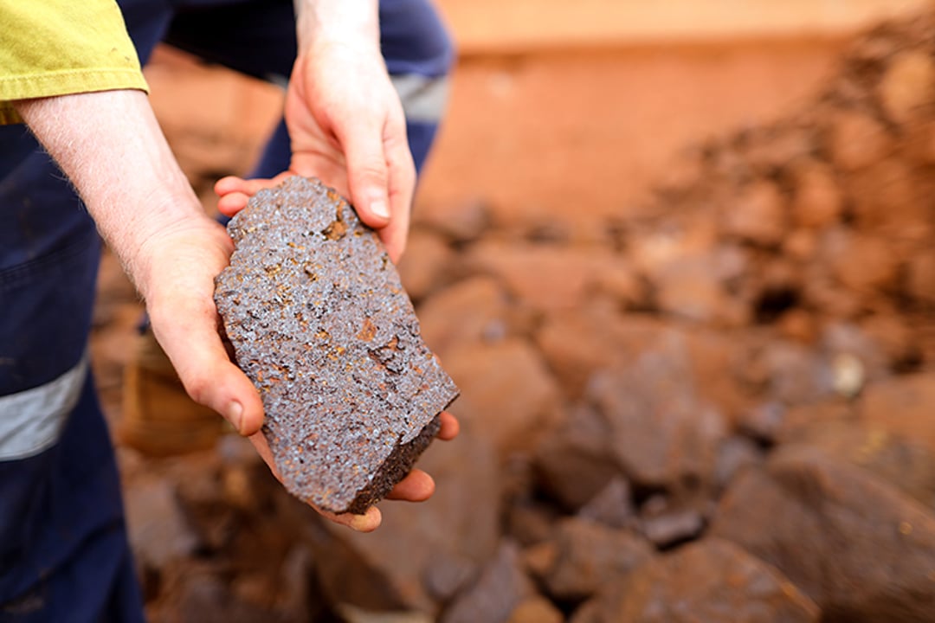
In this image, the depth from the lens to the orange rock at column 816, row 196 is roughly 246.1 cm.
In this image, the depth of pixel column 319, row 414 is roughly 89.4 cm.
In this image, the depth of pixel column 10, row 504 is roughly 102.9 cm.
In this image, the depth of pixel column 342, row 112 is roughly 102.2 cm.
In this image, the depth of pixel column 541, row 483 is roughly 156.2 cm.
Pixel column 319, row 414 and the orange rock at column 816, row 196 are 199.7 cm apart.
